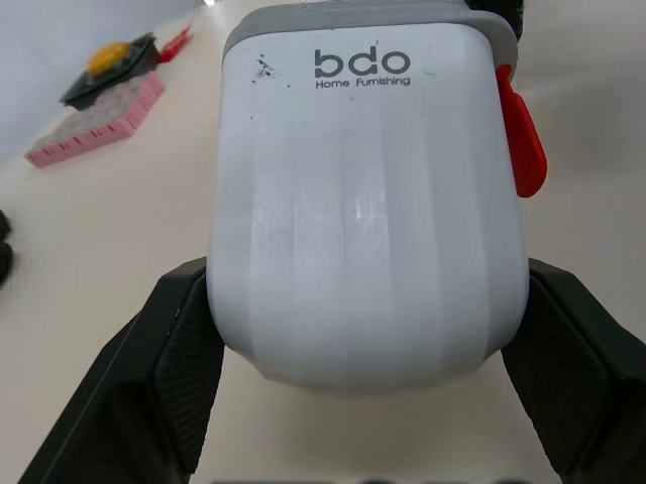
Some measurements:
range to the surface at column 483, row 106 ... 7.9 centimetres
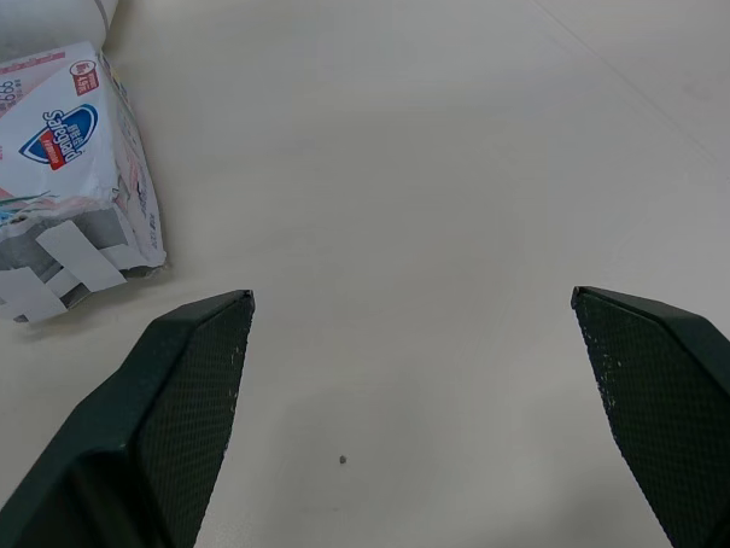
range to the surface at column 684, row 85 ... 23.9 centimetres
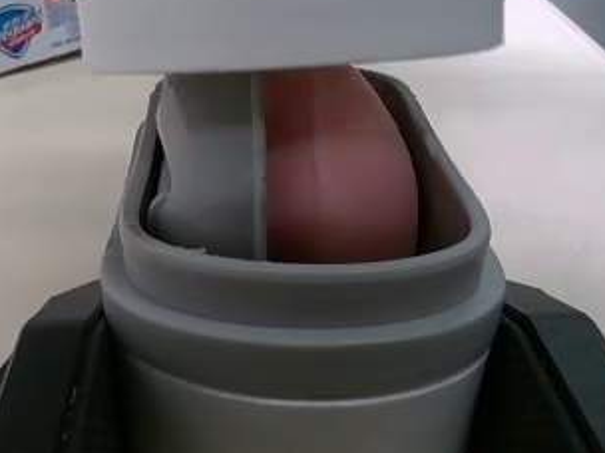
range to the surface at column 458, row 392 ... 7.7 centimetres
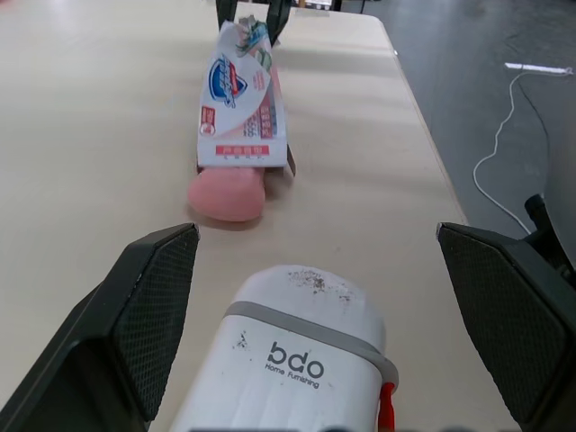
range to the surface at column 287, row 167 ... 28.3 centimetres
